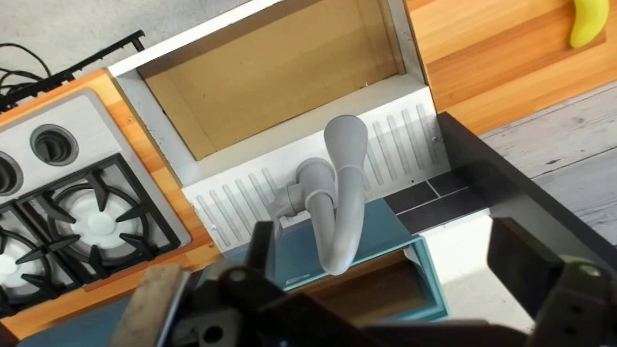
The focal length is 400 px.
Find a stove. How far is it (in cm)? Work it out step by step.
Pixel: (75, 220)
Edge pixels: (20, 119), (87, 283)
Apparent size = √((87 - 20)² + (283 - 119)²) = 177 px
True size ≈ 21.2 cm
Depth = focal length × true size / apparent size = 400 × 21.2 / 177 = 47.9 cm
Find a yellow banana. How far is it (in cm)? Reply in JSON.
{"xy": [594, 24], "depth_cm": 41.0}
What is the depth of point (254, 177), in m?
0.506
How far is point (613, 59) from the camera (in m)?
0.438
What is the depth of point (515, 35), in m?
0.422
